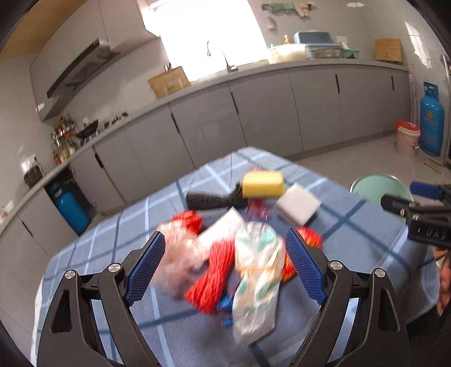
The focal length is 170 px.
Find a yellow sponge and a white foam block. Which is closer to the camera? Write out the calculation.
Yellow sponge: at (259, 184), depth ≈ 27.4 cm
White foam block: at (296, 205), depth ≈ 24.6 cm
Compare the depths: 24.6 < 27.4
Closer: white foam block
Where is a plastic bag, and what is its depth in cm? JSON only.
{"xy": [174, 275], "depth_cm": 18.5}
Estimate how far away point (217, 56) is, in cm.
125.4
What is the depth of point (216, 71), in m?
1.40
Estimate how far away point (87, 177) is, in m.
1.34
